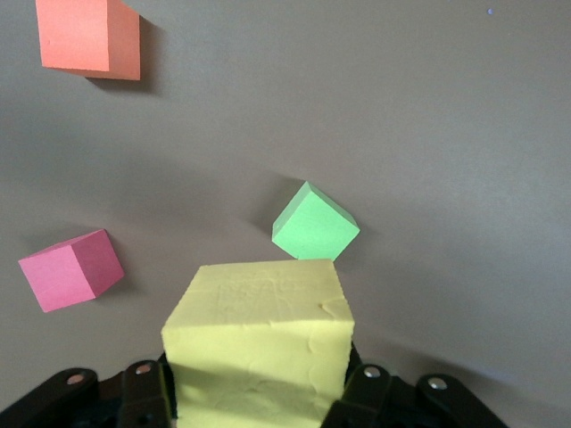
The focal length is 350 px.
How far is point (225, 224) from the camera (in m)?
0.383
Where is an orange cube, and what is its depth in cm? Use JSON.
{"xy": [87, 36], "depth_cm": 28.7}
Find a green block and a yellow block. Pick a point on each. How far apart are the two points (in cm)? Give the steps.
Green block: pixel (314, 227), depth ~ 31.8 cm
Yellow block: pixel (256, 334), depth ~ 11.2 cm
Difference across the image ~ 4.5 cm
Depth difference = 31.8 - 11.2 = 20.6 cm
Straight-line distance = sqrt(difference across the image**2 + depth difference**2) = sqrt(4.5**2 + 20.6**2) = 21.1 cm
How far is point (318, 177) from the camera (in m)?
0.367
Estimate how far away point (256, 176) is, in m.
0.369
